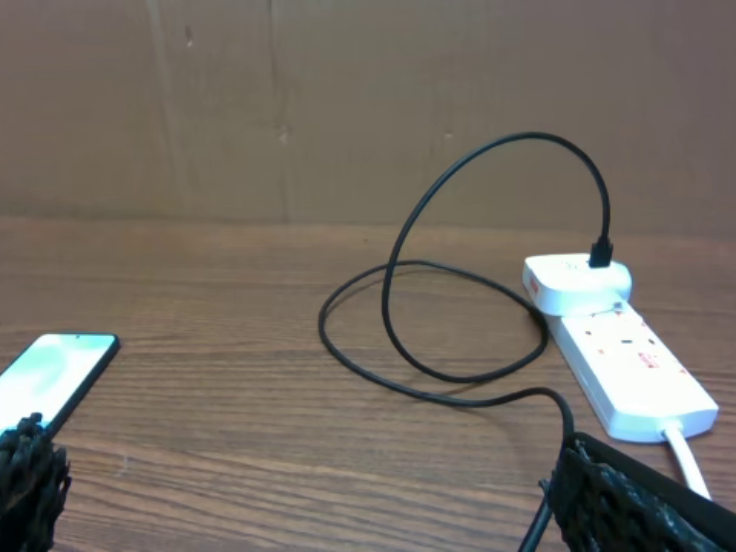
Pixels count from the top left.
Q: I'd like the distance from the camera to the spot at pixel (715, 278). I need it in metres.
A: 0.505 metres
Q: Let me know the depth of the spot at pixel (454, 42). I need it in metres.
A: 0.526 metres
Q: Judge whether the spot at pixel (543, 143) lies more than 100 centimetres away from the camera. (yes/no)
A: No
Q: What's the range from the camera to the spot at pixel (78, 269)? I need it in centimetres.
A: 52.8 centimetres
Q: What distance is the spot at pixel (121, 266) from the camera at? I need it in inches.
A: 21.0 inches
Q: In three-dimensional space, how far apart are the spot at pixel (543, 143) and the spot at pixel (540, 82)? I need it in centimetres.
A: 6.5 centimetres
